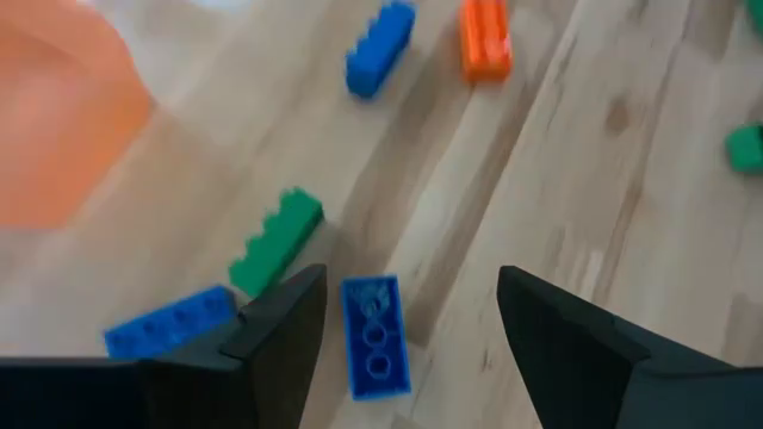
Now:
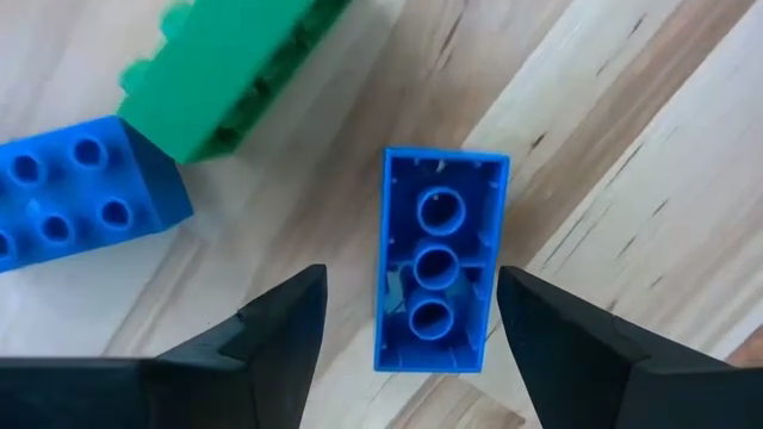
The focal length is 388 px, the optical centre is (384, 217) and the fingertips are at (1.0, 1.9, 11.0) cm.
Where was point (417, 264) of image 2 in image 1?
[366, 336]
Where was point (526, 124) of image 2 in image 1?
[408, 264]
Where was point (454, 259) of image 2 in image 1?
[384, 330]
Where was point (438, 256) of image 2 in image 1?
[377, 331]
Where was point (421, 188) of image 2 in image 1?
[362, 296]
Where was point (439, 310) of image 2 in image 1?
[382, 363]
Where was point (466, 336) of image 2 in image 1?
[400, 374]
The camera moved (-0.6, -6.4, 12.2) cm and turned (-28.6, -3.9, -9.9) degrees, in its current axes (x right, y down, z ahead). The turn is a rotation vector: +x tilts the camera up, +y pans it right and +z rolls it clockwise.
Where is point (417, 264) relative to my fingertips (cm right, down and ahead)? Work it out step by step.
Match in image 1: (366, 336)
Lens distortion: small
Corrected for the turn = (366, 336) rotated by (28.6, 3.9, 9.9) degrees = (390, 136)
Parallax in y = 136 - 264 = -128 px
Pixels from centre = 136 - 217 = -81 px
Depth = (focal length · move down - pixels from centre · move ahead) / parallax = (388 · (-6.4) - (-81) · 12.2) / (-128) = (-2483.2 - (-988.2)) / (-128) = -1495 / (-128) = 11.7 cm
Right of the camera = (x - centre x) · depth / focal length = (417 - 384) · 11.7 / 388 = 1.0 cm
Down from the camera = (y - centre y) · depth / focal length = (264 - 217) · 11.7 / 388 = 1.4 cm
Offset = (right, down, depth) - fingertips = (1.0, 1.4, 11.7) - (1.0, 1.9, 11.0) = (0.0, -0.5, 0.7) cm
If I closed now, would that point be between the fingertips? maybe
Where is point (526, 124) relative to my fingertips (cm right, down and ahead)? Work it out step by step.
Match in image 1: (408, 264)
Lens distortion: small
Corrected for the turn = (408, 264) rotated by (28.6, 3.9, 9.9) degrees = (446, 70)
Parallax in x = 446 - 526 = -80 px
Pixels from centre = 446 - 384 = 62 px
Depth = (focal length · move right - pixels from centre · move ahead) / parallax = (388 · (-0.6) - 62 · 12.2) / (-80) = (-232.8 - 756.4) / (-80) = -989.2 / (-80) = 12.4 cm
Right of the camera = (x - centre x) · depth / focal length = (526 - 384) · 12.4 / 388 = 4.5 cm
Down from the camera = (y - centre y) · depth / focal length = (124 - 217) · 12.4 / 388 = -3.0 cm
Offset = (right, down, depth) - fingertips = (4.5, -3.0, 12.4) - (1.0, 1.9, 11.0) = (3.5, -4.9, 1.4) cm
If I closed now, would that point be between the fingertips? no
